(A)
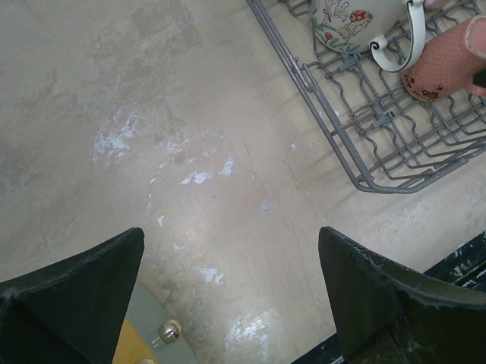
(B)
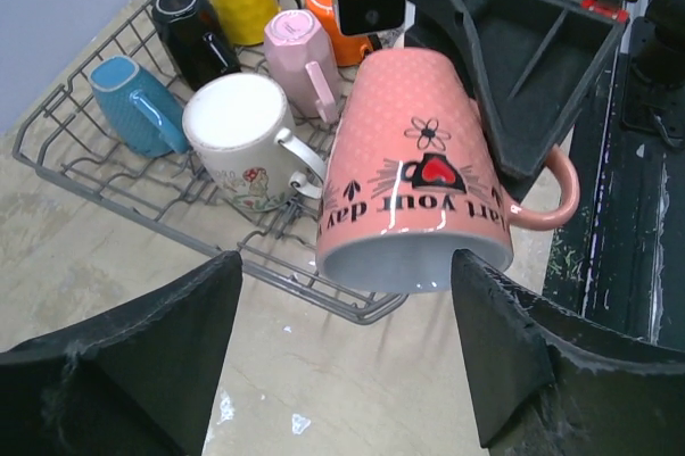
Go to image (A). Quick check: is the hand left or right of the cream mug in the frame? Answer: Left.
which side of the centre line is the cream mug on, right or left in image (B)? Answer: Left.
